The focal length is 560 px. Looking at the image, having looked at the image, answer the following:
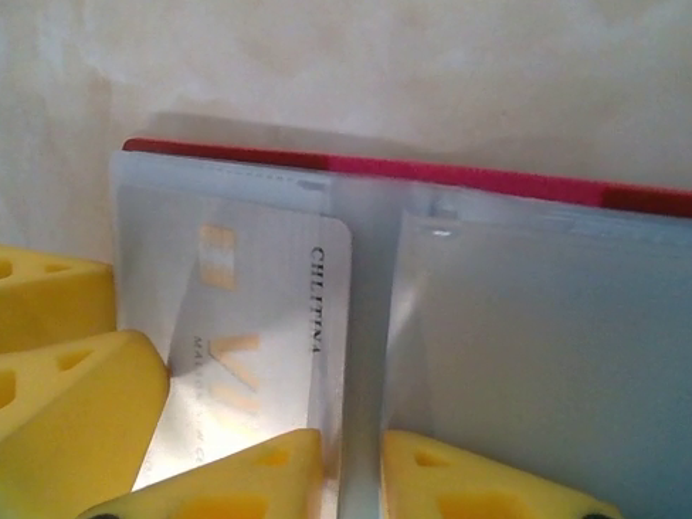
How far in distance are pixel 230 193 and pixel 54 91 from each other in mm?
73

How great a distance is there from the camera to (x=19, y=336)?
11.8cm

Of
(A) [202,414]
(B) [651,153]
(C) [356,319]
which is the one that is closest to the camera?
(B) [651,153]

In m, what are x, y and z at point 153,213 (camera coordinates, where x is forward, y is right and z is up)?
(0.118, -0.041, 0.010)

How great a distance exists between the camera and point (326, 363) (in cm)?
9.5

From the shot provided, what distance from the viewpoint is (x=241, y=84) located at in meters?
0.103

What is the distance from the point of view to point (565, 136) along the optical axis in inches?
2.80

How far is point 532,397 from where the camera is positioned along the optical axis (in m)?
0.078

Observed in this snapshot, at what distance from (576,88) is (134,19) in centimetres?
9.4

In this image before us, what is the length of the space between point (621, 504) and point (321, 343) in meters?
0.050

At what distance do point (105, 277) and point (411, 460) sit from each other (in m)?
0.082

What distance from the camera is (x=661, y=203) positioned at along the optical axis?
0.066 meters

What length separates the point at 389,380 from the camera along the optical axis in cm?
9.0

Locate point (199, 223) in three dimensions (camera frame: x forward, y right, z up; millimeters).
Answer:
(109, -29, 7)

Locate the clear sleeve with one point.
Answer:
(579, 369)

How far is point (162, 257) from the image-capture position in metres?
0.117

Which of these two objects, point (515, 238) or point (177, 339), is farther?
point (177, 339)

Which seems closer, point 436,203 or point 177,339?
point 436,203
